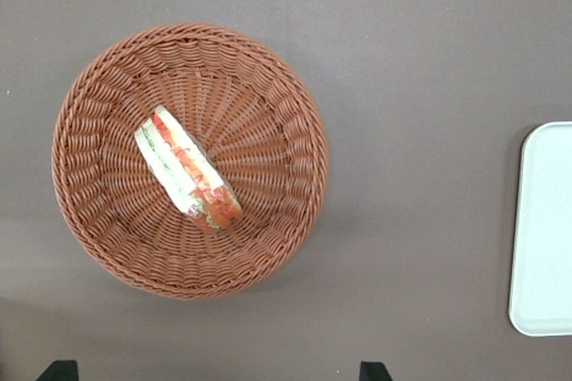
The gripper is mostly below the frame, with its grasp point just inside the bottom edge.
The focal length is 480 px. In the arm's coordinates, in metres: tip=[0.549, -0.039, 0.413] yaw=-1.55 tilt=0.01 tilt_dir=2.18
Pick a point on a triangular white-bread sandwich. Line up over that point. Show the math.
Triangular white-bread sandwich: at (188, 167)
Where the gripper would land: (248, 202)
Error right in the image ≈ -0.056 m
Error up in the image ≈ 0.048 m
Image right, in the arm's axes = (cos(yaw), sin(yaw)) = (cos(-1.55), sin(-1.55)) = (0.021, -1.000)
Image up, in the arm's axes = (-sin(yaw), cos(yaw)) = (1.000, 0.021)
Move = error right · image right + error up · image up = -0.056 · (0.021, -1.000) + 0.048 · (1.000, 0.021) = (0.047, 0.057) m
New position = tip + move = (0.549, -0.039) + (0.047, 0.057) = (0.596, 0.018) m
Length of the move = √(0.047² + 0.057²) = 0.074 m
Lined up to begin with (within 0.02 m)? 0.074 ≥ 0.02, so no
